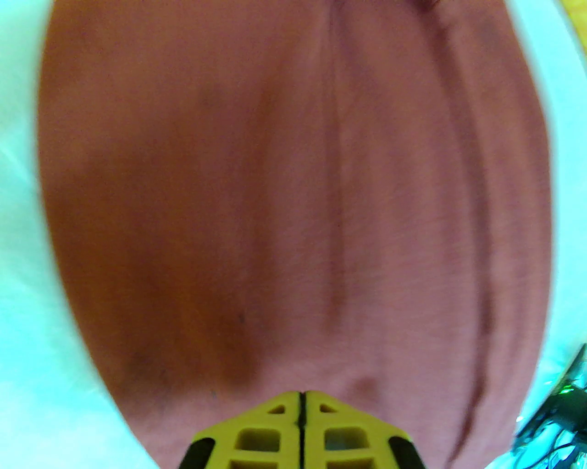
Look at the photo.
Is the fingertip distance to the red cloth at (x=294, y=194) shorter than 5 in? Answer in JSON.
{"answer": true}
